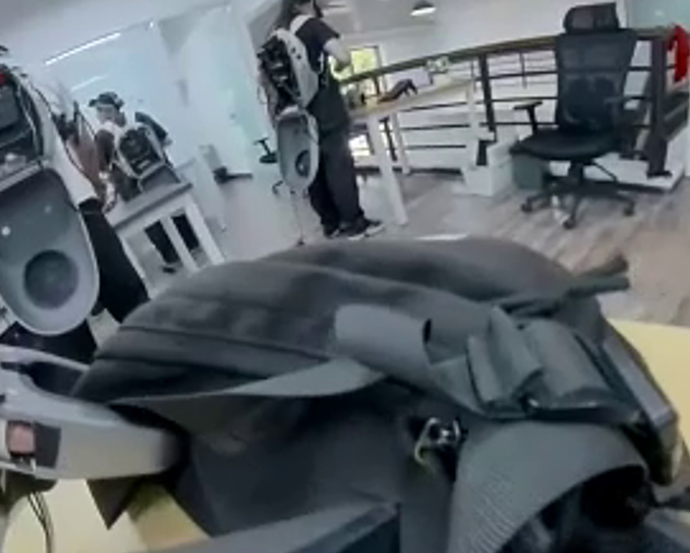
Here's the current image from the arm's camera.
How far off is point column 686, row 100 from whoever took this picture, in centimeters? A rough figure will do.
199 cm
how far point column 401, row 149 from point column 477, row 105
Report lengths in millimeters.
896 mm
